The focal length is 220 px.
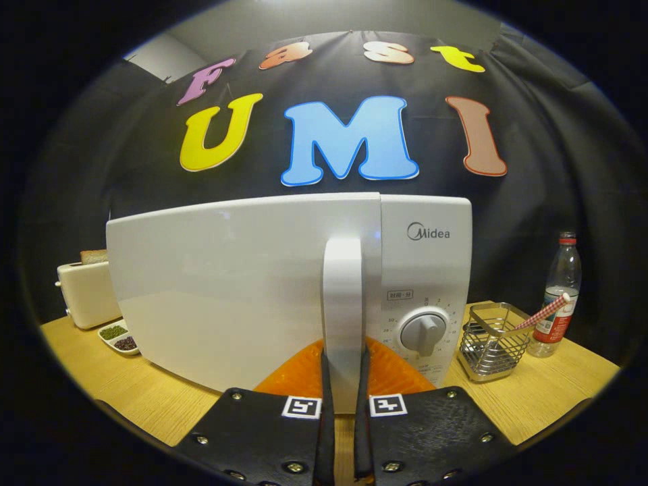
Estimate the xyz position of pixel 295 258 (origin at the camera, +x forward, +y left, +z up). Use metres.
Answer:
(0.146, 0.019, -0.011)

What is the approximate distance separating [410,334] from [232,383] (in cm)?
18.1

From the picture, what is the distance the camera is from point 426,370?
145mm

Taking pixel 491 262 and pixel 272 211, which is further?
pixel 491 262

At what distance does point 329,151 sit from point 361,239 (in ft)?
1.423

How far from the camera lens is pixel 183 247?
0.155m

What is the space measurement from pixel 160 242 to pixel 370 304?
0.608 feet

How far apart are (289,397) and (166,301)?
0.169 metres

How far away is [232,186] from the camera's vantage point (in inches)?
21.45

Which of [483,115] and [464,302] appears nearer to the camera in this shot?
[464,302]

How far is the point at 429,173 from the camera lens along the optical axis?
1.470ft

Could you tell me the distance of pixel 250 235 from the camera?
0.486ft

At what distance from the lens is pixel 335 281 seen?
11.2 centimetres

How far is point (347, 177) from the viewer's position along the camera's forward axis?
1.602ft

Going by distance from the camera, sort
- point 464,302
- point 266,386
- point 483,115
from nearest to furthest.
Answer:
point 266,386 → point 464,302 → point 483,115

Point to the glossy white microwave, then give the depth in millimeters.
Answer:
[284, 283], 148 millimeters

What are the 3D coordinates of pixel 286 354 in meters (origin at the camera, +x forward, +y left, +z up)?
(0.151, 0.031, -0.099)

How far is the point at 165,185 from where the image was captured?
577mm
